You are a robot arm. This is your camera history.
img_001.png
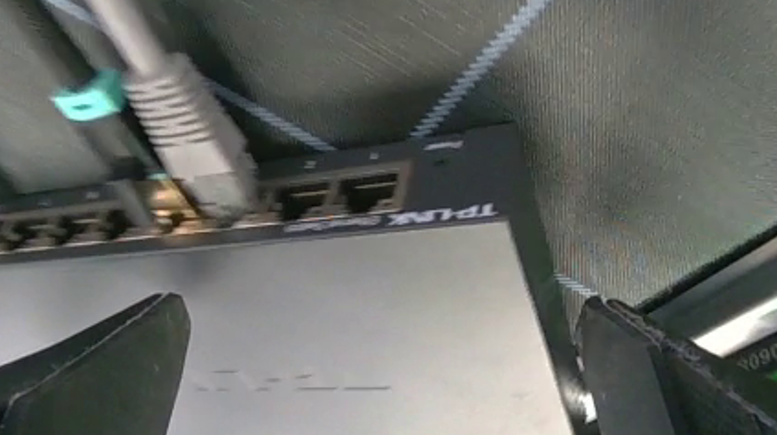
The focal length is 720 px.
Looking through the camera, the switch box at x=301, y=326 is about 155 mm away.
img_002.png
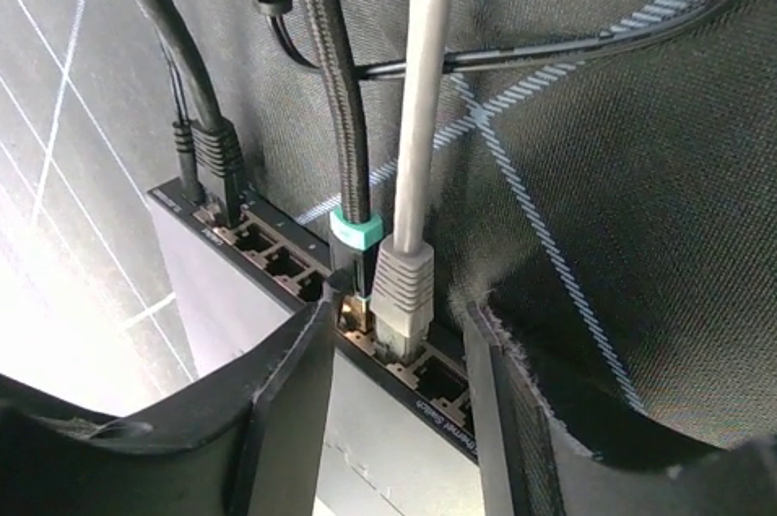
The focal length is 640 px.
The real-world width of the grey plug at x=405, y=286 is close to 14 mm.
